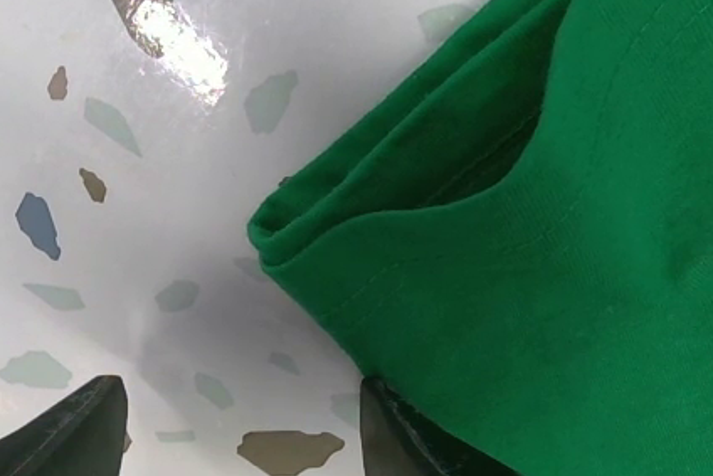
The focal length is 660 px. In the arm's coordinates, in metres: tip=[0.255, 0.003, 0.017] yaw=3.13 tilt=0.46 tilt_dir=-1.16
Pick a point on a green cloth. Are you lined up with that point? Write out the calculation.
Green cloth: pixel (552, 243)
Where the gripper would land: (248, 371)
Error right in the picture ~ 0.063 m
Error up in the picture ~ 0.038 m
Picture right, in the arm's axes = (cos(yaw), sin(yaw)) = (cos(3.13), sin(3.13)) = (-1.000, 0.012)
Picture up, in the arm's axes = (-sin(yaw), cos(yaw)) = (-0.012, -1.000)
Move = error right * picture right + error up * picture up = 0.063 * (-1.000, 0.012) + 0.038 * (-0.012, -1.000) = (-0.063, -0.037) m
Goal = tip + move = (0.255, 0.003) + (-0.063, -0.037) = (0.192, -0.034) m
Length of the move = sqrt((-0.063)**2 + (-0.037)**2) = 0.073 m
Lined up (within 0.02 m)? 0.073 >= 0.02, so no
